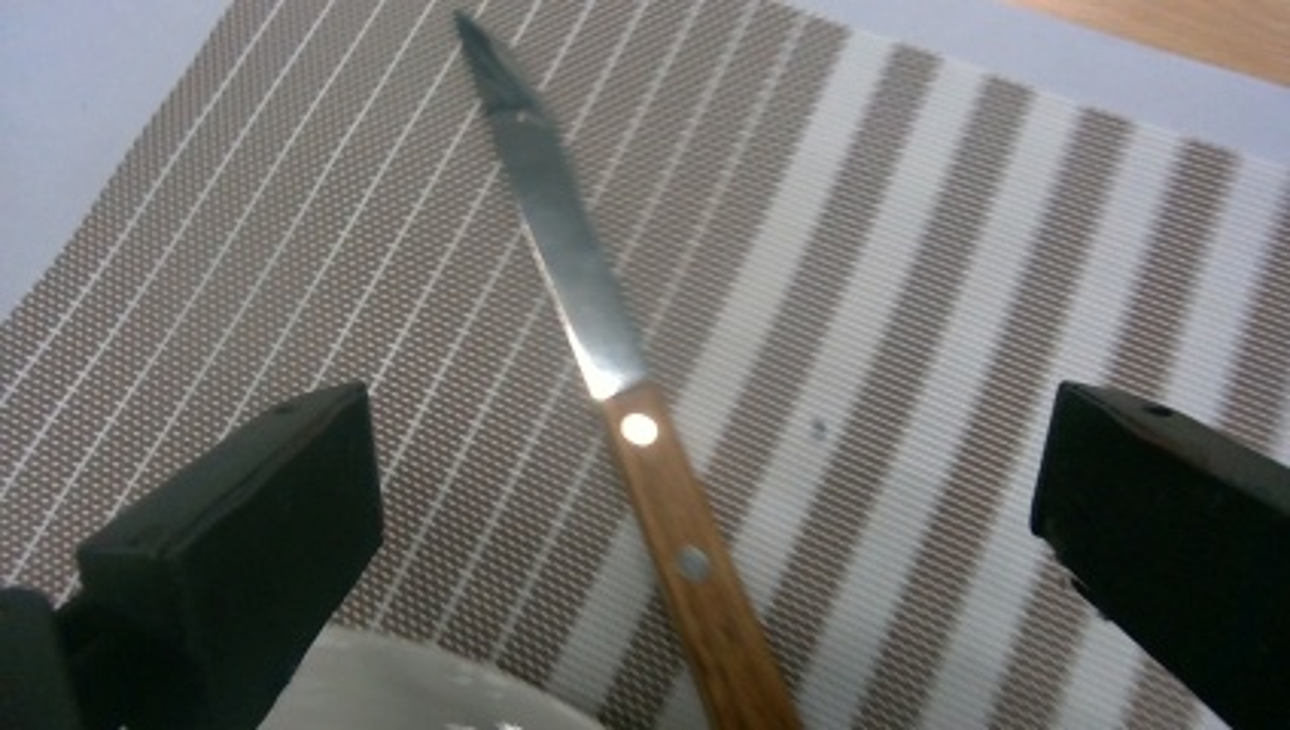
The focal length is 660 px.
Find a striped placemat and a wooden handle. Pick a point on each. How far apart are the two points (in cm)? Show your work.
Striped placemat: pixel (917, 241), depth ≈ 14.8 cm
Wooden handle: pixel (713, 618), depth ≈ 12.9 cm
Offset in the image plane ≈ 9.1 cm
Depth offset = 14.8 - 12.9 = 1.9 cm
Total distance = √(offset in the image plane² + depth offset²) = √(9.1² + 1.9²) = 9.3 cm
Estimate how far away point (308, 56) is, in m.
0.170
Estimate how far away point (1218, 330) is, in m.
0.140
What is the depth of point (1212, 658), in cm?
6.6
